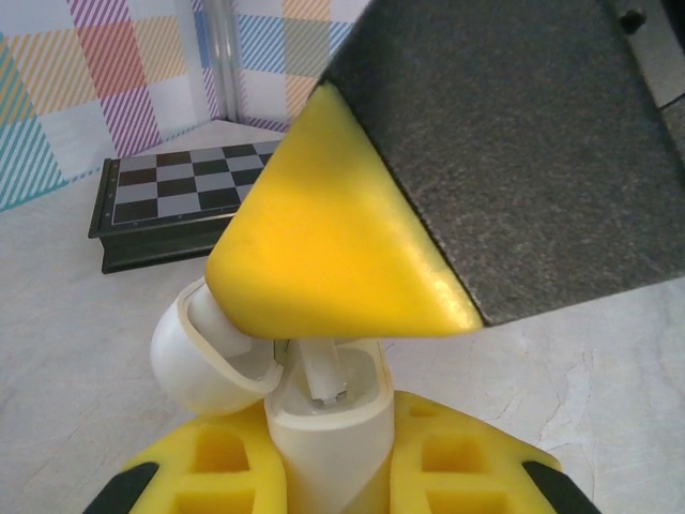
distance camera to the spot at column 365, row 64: 4.3 centimetres.
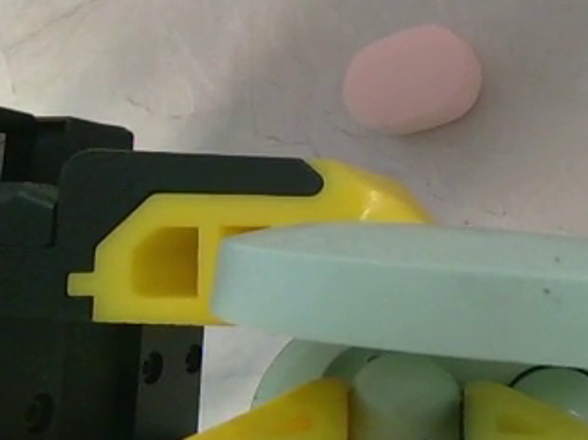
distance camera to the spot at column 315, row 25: 36.7 centimetres.
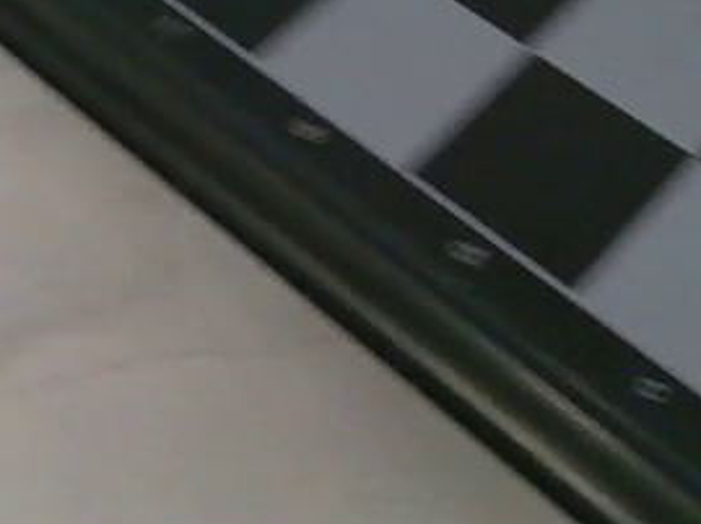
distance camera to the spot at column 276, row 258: 23.1 centimetres.
